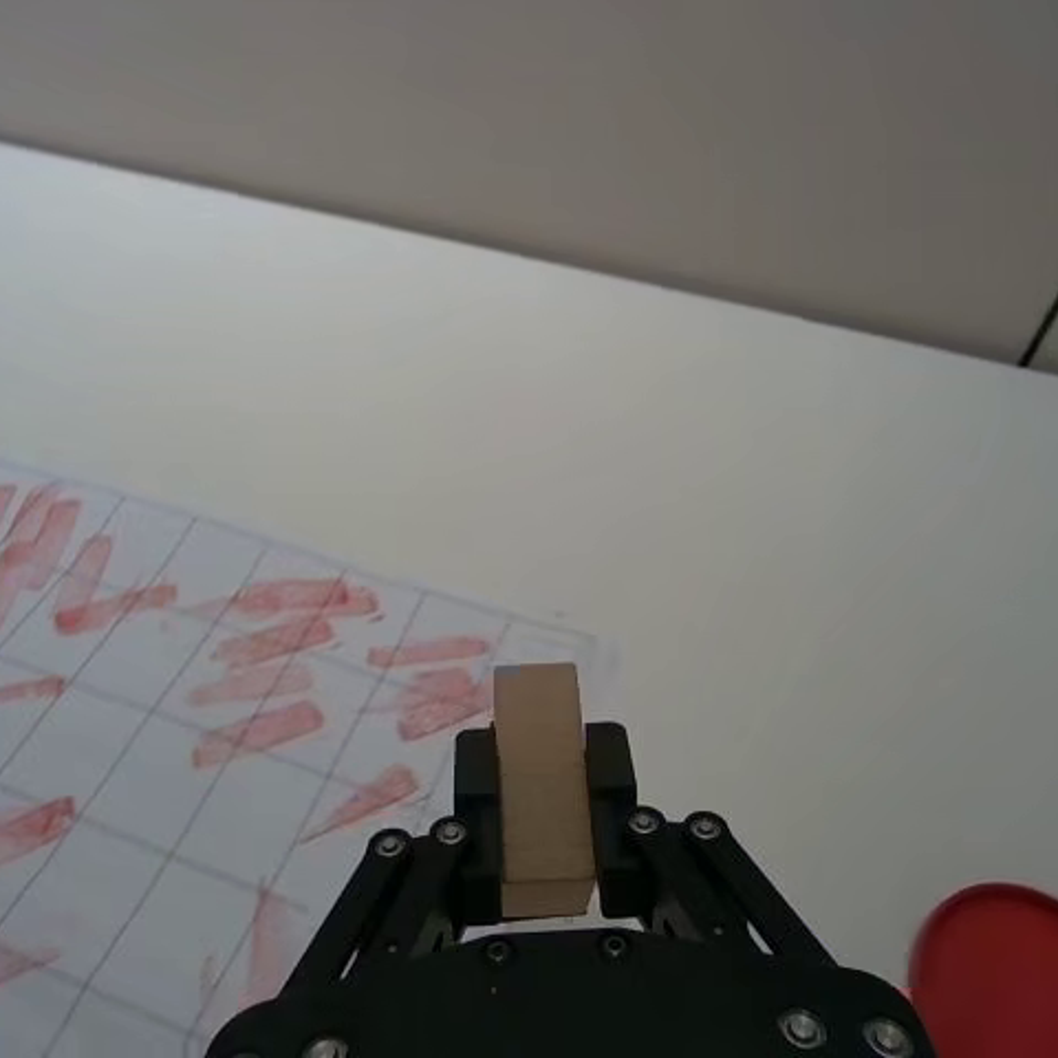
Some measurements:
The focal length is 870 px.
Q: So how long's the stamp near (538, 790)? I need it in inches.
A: 1.8
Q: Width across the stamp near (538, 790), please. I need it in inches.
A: 0.6
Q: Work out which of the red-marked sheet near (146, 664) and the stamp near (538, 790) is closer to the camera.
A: stamp
